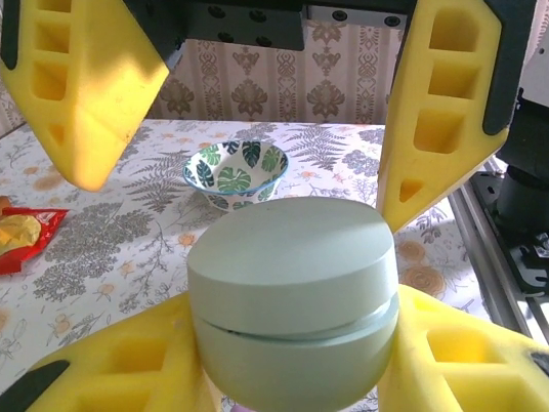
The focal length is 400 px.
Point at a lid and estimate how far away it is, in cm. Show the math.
Pixel: (306, 263)
Opposite edges: (188, 280), (393, 252)
Span in pixels = sqrt((393 - 188)**2 + (280 - 252)**2) = 207 px
Physical span ~ 3.5 cm
Depth = focal length * physical span / span in pixels = 400 * 3.5 / 207 = 6.8 cm
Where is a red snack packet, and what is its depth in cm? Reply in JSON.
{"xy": [23, 232], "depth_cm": 42.7}
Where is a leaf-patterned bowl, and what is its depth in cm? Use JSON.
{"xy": [239, 173], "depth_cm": 51.8}
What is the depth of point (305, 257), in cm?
6.5
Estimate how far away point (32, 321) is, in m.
0.35
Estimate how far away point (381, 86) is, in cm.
69.9
